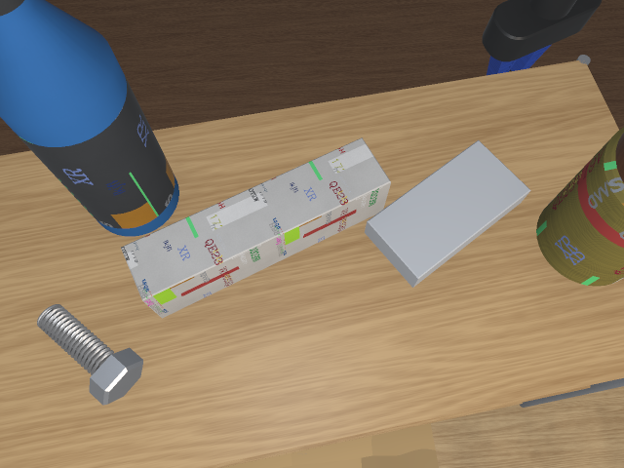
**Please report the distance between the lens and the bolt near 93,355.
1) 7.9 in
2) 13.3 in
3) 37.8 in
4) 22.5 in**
2

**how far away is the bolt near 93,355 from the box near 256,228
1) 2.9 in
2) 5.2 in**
2

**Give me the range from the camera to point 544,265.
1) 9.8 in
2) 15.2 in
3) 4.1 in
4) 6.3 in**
2

